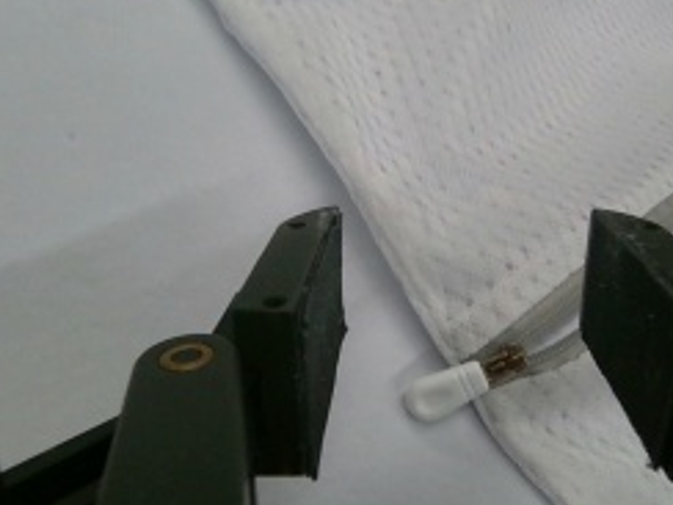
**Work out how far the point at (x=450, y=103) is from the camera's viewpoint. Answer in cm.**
About 19.2 cm.

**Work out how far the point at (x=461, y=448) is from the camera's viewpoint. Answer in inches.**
About 5.9 in.

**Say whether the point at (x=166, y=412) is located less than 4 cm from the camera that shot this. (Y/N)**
N.

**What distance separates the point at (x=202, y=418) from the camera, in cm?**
About 6.4 cm.

